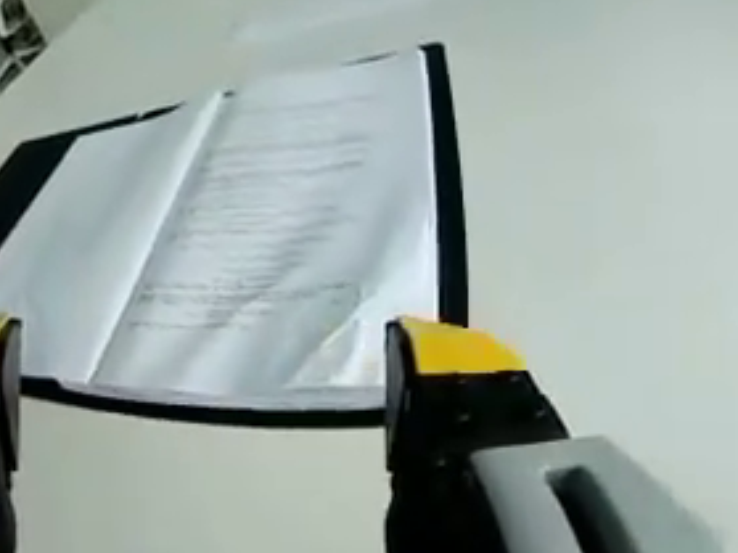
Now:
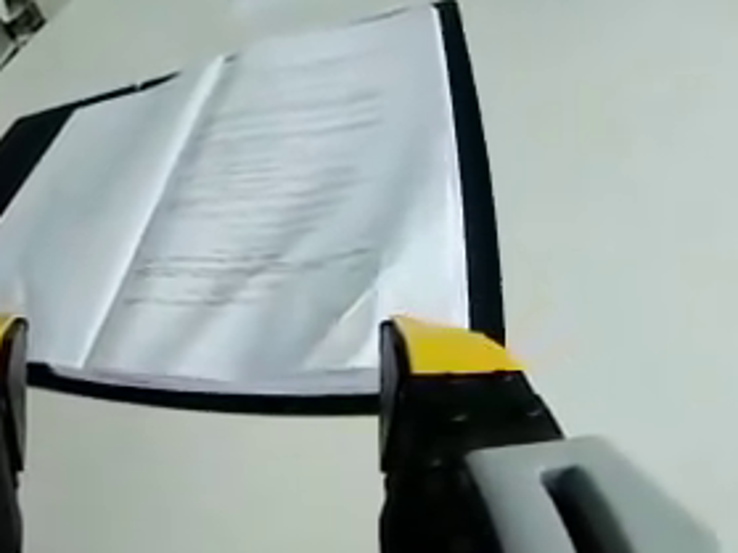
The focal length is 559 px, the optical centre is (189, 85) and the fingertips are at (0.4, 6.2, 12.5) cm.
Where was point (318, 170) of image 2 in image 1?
[308, 207]
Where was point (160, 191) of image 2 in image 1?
[160, 223]
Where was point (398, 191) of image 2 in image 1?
[379, 230]
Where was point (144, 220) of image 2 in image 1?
[145, 250]
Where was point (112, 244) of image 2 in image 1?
[115, 271]
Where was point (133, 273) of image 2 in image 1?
[135, 299]
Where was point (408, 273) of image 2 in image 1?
[386, 305]
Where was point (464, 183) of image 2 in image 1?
[440, 225]
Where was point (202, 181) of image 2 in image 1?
[201, 214]
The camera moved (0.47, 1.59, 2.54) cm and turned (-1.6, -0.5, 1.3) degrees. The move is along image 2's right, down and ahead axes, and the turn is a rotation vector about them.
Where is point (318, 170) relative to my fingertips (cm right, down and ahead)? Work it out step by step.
Same point in image 1: (308, 207)
Lens distortion: too large to triangulate
Depth by eye: about 30.7 cm
Right of the camera: about 7.3 cm
Down from the camera: about 4.8 cm
From the fingertips = (right, down, depth) - fingertips = (7.3, 4.8, 30.7) - (0.4, 6.2, 12.5) = (6.9, -1.4, 18.2) cm
Between the fingers? no
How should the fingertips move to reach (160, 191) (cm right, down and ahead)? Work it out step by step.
Same point in image 1: (160, 223)
Lens distortion: small
Corrected for the turn = (160, 223) rotated by (1.6, 0.5, -1.3) degrees = (168, 207)
Shift in y = 207 - 191 = 16 px
Pixels from centre = 207 - 85 = 122 px
Depth = (focal length * move down - pixels from centre * move ahead) / shift = (559 * 1.59 - 122 * 2.54) / 16 = (888.81 - 309.88) / 16 = 578.93 / 16 = 36.2 cm
Right of the camera = (x - centre x) * depth / focal length = (160 - 189) * 36.2 / 559 = -1.9 cm
Down from the camera = (y - centre y) * depth / focal length = (191 - 85) * 36.2 / 559 = 6.9 cm
From the fingertips = (right, down, depth) - fingertips = (-1.9, 6.9, 36.2) - (0.4, 6.2, 12.5) = (-2.3, 0.7, 23.7) cm
Between the fingers? no
